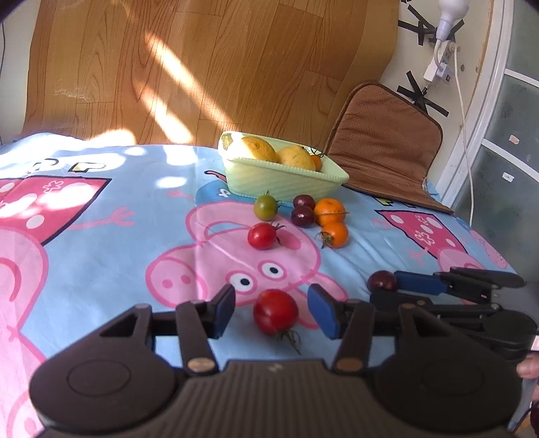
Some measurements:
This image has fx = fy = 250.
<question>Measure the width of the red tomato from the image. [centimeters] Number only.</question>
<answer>2.9</answer>
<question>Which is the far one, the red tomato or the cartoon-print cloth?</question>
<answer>cartoon-print cloth</answer>
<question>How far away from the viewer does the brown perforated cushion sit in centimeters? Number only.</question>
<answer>56.2</answer>
